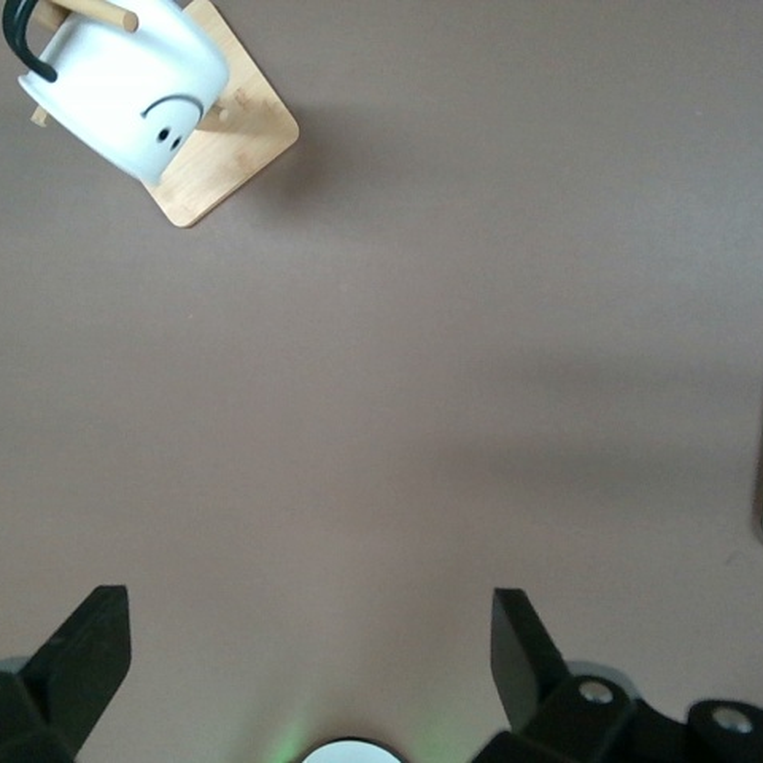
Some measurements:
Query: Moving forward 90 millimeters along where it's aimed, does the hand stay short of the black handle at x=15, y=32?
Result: Yes
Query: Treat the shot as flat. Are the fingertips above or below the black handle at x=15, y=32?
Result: Below
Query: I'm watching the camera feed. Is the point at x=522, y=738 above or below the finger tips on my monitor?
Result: Below
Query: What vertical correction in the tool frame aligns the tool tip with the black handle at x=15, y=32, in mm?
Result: 229 millimeters up
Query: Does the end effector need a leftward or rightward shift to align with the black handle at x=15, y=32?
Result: Left
